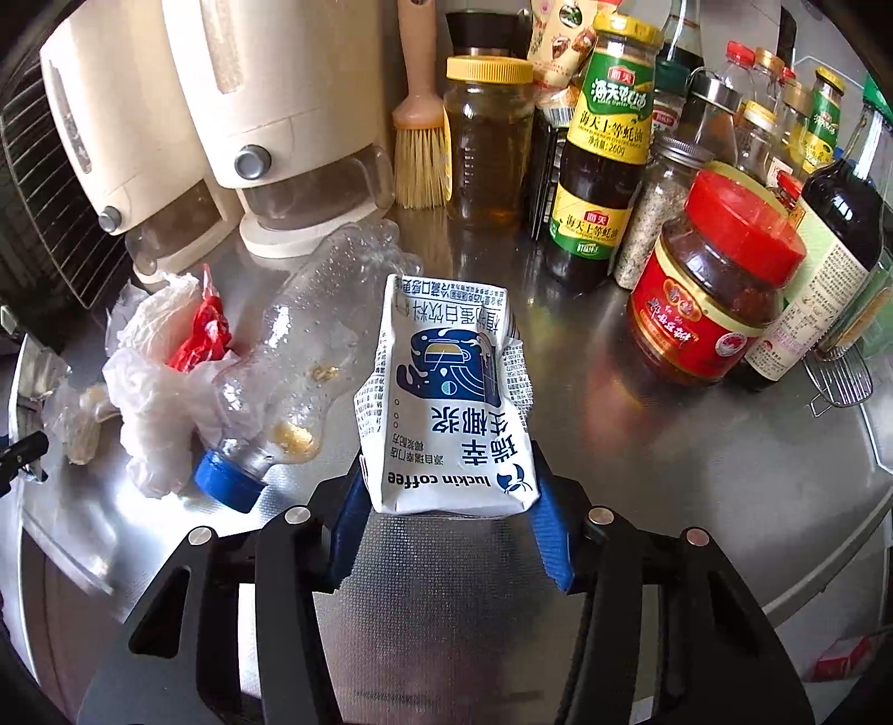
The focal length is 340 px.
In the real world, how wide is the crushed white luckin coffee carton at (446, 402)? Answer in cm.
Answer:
Close to 5.0 cm.
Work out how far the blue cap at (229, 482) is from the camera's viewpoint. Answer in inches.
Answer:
It's about 4.4 in away.
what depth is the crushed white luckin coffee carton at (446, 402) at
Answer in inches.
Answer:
It's 4.1 in away.
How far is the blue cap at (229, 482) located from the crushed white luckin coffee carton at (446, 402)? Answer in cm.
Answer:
Just about 9.4 cm.
